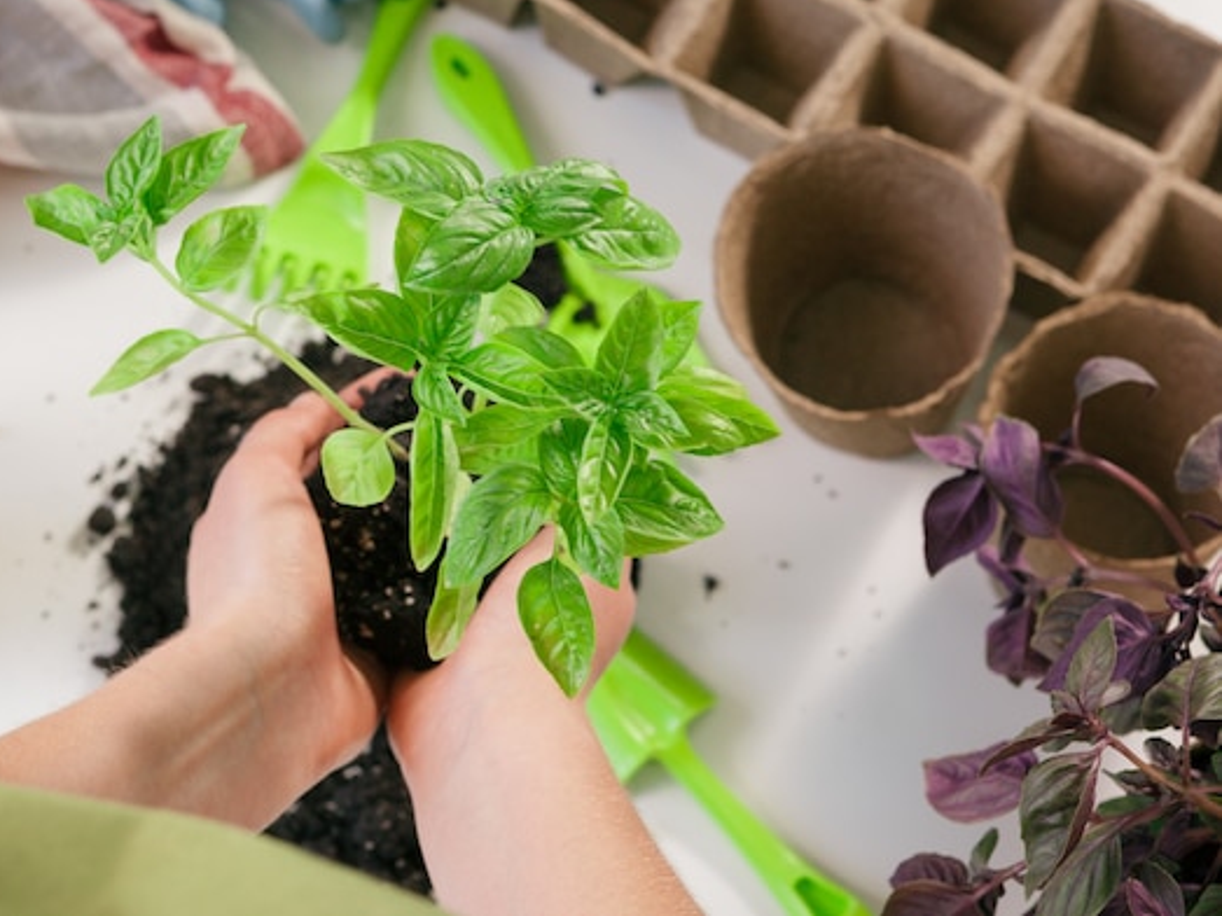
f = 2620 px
Q: What's the as-the-crow-flies distance from the green garden trowel at x=515, y=155 to the green hand rake at x=318, y=192? Measure in centimetres.
A: 7.4 cm
Q: How wide do my fingers need to spread to hold the round fiber pot at x=863, y=283? Measure in centimetres.
A: 11.5 cm
Q: How far away does the green garden trowel at x=515, y=155 sit from the point where this was shot? Measure in centimetres.
A: 96.5 cm
